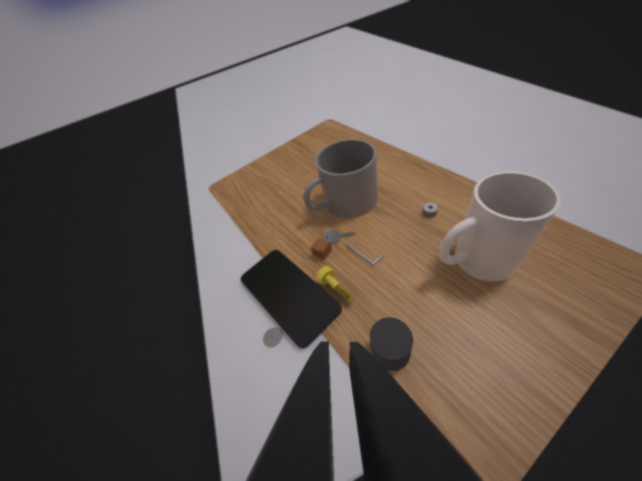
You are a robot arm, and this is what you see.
Estimate the camera's range to the mug at column 498, row 232. Use a full sentence.
The range from the camera to the mug at column 498, row 232 is 25.4 cm.
How far from the phone at column 291, row 298 is the bolt at column 328, row 278? Use a full sentence.
The direct distance between the bolt at column 328, row 278 and the phone at column 291, row 298 works out to 5.4 cm.
Not the pixel distance, the real one: how far is the cylinder at column 391, row 343 from the mug at column 498, row 232? Use a full sentence.
Measured in 3D, the distance from the cylinder at column 391, row 343 to the mug at column 498, row 232 is 14.6 cm.
the depth at the cube at column 321, row 249? Use a full sentence.
In camera coordinates, the cube at column 321, row 249 has a depth of 36.4 cm.
What's the camera's distance to the coin at column 272, row 337? Use a full sentence.
Looking through the camera, the coin at column 272, row 337 is about 31.9 cm away.
